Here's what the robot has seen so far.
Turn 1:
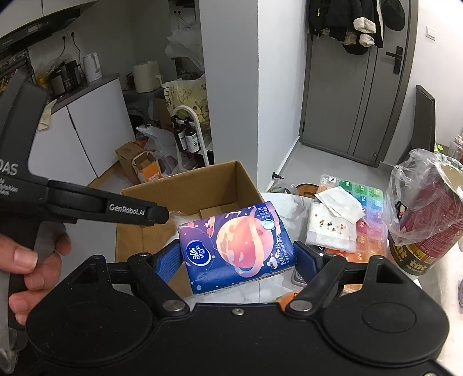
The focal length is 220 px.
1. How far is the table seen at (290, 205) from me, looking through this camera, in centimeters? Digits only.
40.5
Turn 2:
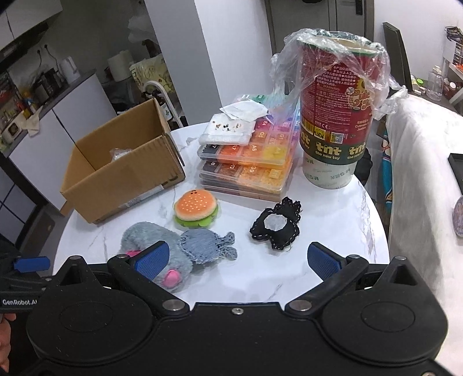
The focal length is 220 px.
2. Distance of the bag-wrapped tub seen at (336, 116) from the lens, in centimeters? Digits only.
20.4
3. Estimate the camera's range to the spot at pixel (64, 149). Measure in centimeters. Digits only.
122.8
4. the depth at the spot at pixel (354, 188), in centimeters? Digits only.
29.0
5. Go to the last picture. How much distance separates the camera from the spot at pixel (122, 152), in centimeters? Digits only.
37.4
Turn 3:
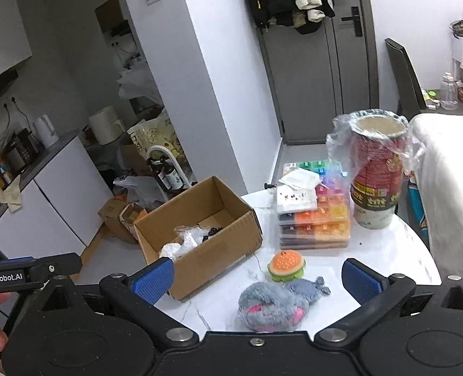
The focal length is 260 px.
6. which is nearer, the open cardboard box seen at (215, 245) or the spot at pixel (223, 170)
open cardboard box seen at (215, 245)
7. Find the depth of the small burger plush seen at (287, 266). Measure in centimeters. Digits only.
40.5
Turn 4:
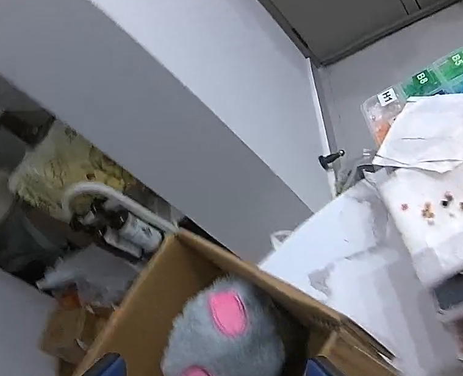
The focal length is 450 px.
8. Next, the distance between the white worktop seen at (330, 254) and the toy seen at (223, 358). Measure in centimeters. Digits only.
14.0
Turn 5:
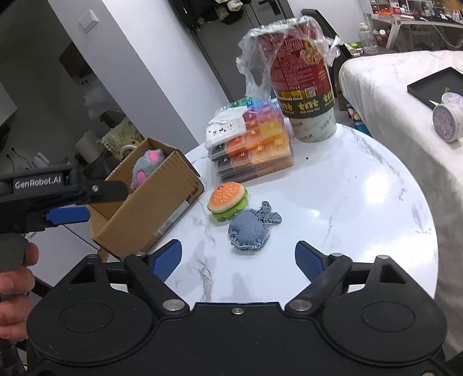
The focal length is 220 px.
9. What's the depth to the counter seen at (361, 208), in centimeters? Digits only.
23.7
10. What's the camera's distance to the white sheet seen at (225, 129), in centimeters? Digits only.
36.6
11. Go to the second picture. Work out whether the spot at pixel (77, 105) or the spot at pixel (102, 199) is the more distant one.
spot at pixel (77, 105)
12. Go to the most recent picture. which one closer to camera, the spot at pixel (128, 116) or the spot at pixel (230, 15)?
spot at pixel (128, 116)
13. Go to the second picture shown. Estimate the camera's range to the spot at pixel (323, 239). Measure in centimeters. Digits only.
25.2
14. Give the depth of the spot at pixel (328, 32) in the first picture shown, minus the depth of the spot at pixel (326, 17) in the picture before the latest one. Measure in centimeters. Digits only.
-63.6
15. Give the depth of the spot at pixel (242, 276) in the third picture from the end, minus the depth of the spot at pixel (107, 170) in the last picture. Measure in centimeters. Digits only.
-119.0
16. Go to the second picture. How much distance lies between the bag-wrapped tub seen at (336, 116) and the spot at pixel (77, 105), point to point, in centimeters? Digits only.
178.9
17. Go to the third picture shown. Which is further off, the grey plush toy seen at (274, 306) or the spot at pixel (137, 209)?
spot at pixel (137, 209)
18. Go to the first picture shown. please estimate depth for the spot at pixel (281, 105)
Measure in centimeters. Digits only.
110.7
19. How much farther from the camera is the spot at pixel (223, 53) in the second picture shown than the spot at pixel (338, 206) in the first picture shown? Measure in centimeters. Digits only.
55.7
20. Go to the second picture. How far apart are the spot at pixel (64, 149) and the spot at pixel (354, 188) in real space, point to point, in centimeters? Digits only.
179.8
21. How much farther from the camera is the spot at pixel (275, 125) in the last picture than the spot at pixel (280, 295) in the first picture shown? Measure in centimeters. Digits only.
4.2
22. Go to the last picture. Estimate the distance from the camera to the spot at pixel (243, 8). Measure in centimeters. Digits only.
117.1
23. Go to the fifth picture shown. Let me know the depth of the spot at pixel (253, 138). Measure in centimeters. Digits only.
33.1
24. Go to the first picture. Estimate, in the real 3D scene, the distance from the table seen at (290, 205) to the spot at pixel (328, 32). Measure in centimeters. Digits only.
129.8
